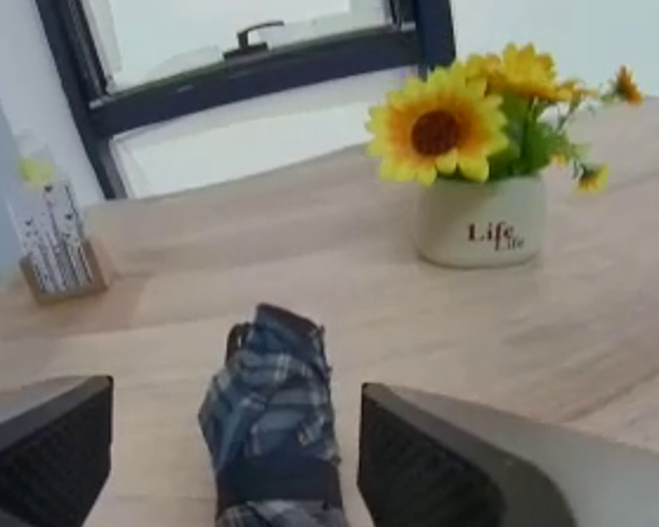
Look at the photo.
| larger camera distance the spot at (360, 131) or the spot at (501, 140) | The spot at (360, 131) |
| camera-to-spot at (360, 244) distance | 38.1 cm |
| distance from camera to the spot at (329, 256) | 37.0 cm |
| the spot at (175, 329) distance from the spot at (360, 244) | 20.3 cm |
